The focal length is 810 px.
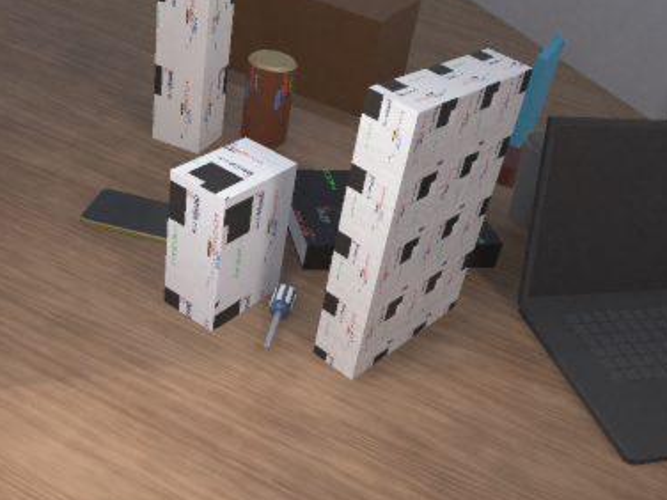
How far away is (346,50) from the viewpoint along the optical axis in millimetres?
2842

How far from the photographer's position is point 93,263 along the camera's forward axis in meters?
0.882

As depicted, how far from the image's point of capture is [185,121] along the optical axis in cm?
109.6

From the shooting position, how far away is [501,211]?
112.8 cm

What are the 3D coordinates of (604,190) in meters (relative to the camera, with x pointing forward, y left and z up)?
(0.917, -0.308, 0.067)

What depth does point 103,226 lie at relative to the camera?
931 millimetres

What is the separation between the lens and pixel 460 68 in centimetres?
73.0

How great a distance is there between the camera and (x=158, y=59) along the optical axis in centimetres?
106.5

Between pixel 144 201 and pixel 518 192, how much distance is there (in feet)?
1.601

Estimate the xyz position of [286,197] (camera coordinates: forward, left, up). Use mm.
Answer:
(823, 47, 53)

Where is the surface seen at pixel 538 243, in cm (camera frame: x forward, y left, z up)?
(91.1, -23.3, 0.7)

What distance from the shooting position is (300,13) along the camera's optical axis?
285.6 cm

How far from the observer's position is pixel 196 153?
1.115m
